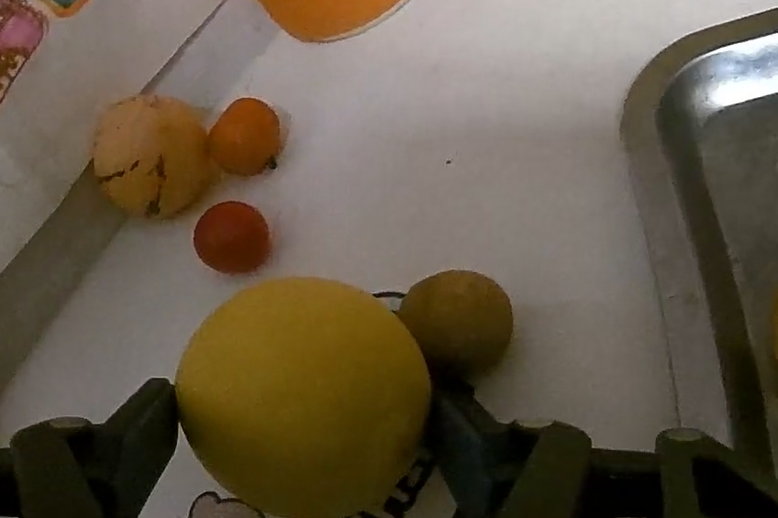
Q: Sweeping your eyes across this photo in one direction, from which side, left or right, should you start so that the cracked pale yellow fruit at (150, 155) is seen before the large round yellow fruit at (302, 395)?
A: left
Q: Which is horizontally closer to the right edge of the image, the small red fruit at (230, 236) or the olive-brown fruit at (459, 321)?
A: the olive-brown fruit
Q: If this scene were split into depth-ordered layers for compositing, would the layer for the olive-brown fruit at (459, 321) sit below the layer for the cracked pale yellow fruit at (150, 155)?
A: no
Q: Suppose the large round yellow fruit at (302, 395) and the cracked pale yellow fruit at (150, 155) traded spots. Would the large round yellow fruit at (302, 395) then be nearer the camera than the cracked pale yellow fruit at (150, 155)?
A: no
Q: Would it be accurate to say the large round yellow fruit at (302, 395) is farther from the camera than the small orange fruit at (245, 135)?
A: no
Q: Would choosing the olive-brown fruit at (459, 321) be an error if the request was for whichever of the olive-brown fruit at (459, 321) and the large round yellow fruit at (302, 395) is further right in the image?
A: no
